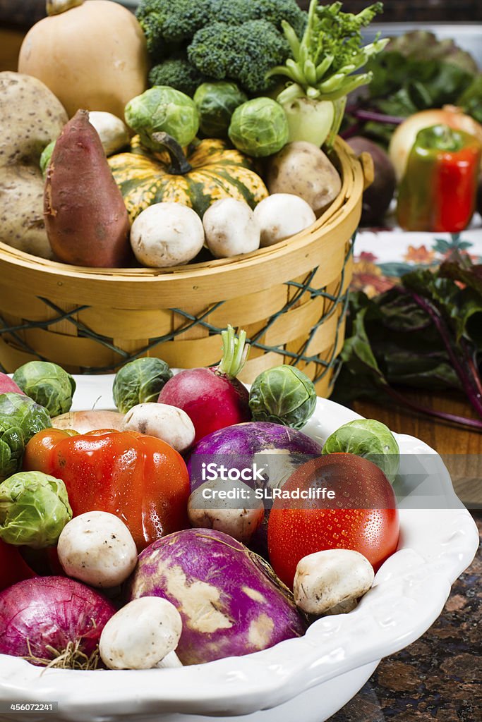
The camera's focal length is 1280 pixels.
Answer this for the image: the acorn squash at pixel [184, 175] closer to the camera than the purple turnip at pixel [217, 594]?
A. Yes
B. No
B
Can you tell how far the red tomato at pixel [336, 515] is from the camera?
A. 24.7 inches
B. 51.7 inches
A
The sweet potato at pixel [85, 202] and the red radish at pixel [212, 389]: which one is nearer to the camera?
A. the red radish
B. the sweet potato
A
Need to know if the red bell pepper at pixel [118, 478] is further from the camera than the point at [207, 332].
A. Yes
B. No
B
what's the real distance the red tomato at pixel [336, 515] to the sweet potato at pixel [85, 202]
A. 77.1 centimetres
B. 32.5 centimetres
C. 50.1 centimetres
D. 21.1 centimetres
B
